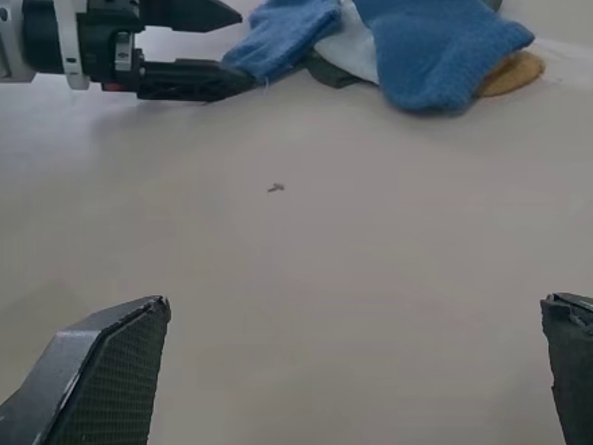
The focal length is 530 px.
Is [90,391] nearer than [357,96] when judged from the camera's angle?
Yes

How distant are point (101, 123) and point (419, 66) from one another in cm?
20.4

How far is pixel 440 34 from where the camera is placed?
324 millimetres

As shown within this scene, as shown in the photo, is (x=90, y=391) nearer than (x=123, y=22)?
Yes

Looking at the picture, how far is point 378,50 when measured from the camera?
13.12 inches

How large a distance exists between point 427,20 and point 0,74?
0.265 meters

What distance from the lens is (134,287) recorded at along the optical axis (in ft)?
0.735

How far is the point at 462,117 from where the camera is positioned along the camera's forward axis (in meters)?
0.303

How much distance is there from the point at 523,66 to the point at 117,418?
31.9cm

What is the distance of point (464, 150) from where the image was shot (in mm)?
276

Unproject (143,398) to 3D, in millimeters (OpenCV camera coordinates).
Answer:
(-25, 29, 86)

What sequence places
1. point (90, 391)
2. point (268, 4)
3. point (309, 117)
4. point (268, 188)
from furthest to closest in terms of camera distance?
point (268, 4)
point (309, 117)
point (268, 188)
point (90, 391)

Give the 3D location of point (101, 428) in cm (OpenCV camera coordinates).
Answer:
(-2.6, 2.7, 6.9)

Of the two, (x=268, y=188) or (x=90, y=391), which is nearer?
(x=90, y=391)

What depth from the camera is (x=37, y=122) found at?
365 millimetres

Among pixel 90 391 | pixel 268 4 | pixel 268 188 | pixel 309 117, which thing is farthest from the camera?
pixel 268 4

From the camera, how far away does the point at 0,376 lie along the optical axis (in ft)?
0.646

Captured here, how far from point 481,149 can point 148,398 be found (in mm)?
232

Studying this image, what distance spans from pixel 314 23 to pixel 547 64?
0.506 feet

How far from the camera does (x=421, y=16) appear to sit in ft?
1.116

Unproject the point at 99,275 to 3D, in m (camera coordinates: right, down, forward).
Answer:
(-0.087, 0.023, 0.234)

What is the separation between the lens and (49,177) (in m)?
0.308

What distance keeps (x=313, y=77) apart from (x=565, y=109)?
0.161m
